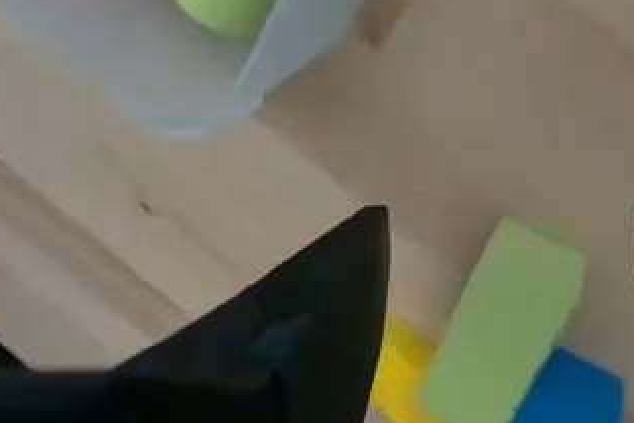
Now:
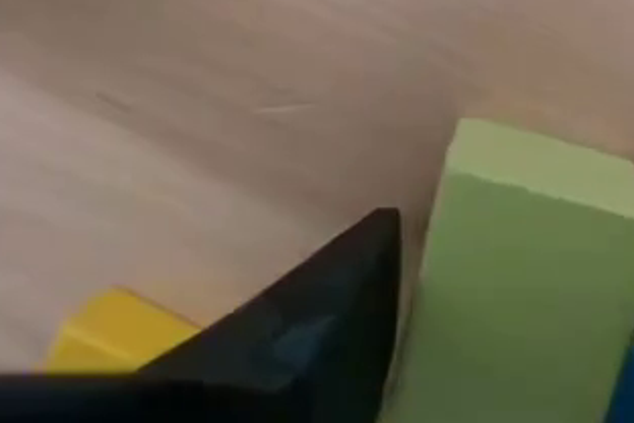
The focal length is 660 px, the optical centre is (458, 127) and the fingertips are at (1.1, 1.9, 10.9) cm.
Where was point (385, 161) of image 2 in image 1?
[462, 231]
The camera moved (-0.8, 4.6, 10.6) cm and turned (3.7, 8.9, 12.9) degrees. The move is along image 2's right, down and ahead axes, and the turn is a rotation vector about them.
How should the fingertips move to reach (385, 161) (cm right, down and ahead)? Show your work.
Same point in image 1: (462, 231)
Lens distortion: small
Corrected for the turn = (462, 231) rotated by (-3.7, -8.9, -12.9) degrees = (388, 284)
Shift in y = 284 − 161 = 123 px
Pixels from centre = 284 − 127 = 157 px
Depth = (focal length × move down − pixels from centre × move ahead) / shift = (660 × 4.6 − 157 × 10.6) / 123 = (3036 − 1664.2) / 123 = 1371.8 / 123 = 11.2 cm
Right of the camera = (x − centre x) × depth / focal length = (385 − 458) × 11.2 / 660 = -1.2 cm
Down from the camera = (y − centre y) × depth / focal length = (161 − 127) × 11.2 / 660 = 0.6 cm
Offset = (right, down, depth) − fingertips = (-1.2, 0.6, 11.2) − (1.1, 1.9, 10.9) = (-2.3, -1.3, 0.3) cm
Is that point where the fingertips would close? maybe
